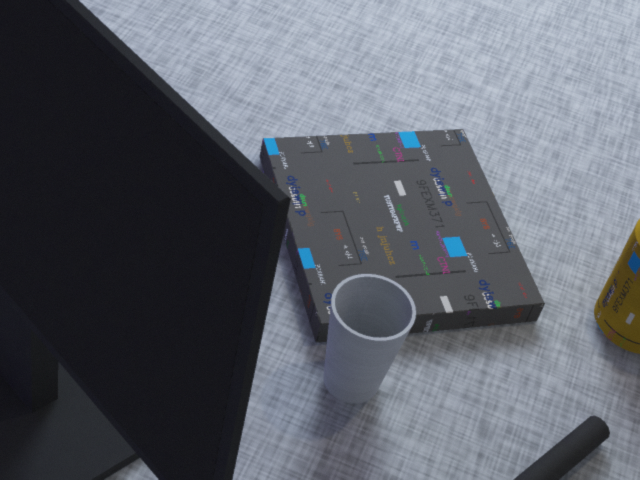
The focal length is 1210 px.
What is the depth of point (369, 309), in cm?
106.2
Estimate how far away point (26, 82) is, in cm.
72.2
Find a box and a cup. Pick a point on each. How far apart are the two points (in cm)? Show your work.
Box: pixel (400, 226), depth ≈ 119.5 cm
Cup: pixel (370, 316), depth ≈ 106.7 cm
Gap in the image plane ≈ 8.8 cm
Depth gap = 119.5 − 106.7 = 12.8 cm
Total distance = √(gap in the image plane² + depth gap²) = √(8.8² + 12.8²) = 15.5 cm
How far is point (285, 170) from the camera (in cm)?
122.2
